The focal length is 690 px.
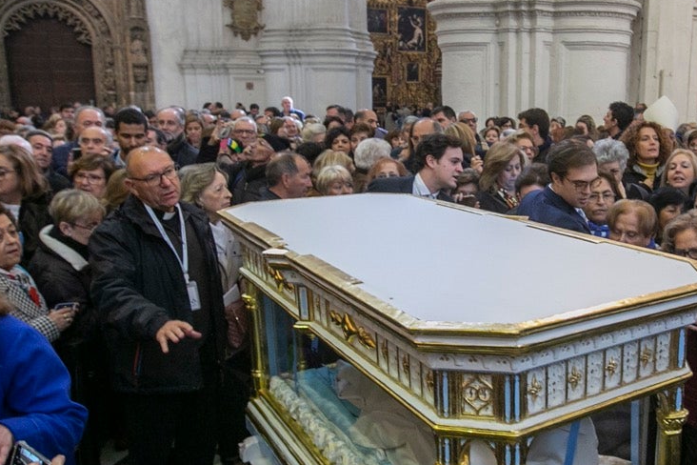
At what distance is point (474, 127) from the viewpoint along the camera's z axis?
7.59 meters

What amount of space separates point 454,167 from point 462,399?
274 cm

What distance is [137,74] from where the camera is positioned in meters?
15.6

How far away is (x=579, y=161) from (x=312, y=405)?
1622 millimetres

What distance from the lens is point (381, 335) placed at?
71.1 inches

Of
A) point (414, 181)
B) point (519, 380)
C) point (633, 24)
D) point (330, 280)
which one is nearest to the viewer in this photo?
point (519, 380)

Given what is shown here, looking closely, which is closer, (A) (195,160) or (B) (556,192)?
(B) (556,192)

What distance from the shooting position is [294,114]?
9.82 m

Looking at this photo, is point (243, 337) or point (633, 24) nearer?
point (243, 337)

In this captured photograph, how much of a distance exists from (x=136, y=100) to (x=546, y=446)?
49.4 ft

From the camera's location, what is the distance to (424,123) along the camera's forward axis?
637 centimetres

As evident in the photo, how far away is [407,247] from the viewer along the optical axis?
230cm

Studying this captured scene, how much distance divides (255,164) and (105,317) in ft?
9.27

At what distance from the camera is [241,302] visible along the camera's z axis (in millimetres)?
3620

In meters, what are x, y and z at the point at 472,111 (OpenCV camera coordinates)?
(1.54, -1.46, 8.26)

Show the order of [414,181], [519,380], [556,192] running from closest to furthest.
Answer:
[519,380] < [556,192] < [414,181]

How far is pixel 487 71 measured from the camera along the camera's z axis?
8.05 meters

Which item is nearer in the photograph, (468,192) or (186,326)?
(186,326)

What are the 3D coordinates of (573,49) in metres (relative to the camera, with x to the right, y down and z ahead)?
(2.60, -2.10, 7.64)

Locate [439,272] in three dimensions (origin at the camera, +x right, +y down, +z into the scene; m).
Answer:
(0.26, 0.11, 1.92)

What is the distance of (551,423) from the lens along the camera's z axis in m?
1.49

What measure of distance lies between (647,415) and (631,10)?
6982mm

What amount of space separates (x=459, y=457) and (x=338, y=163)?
314cm
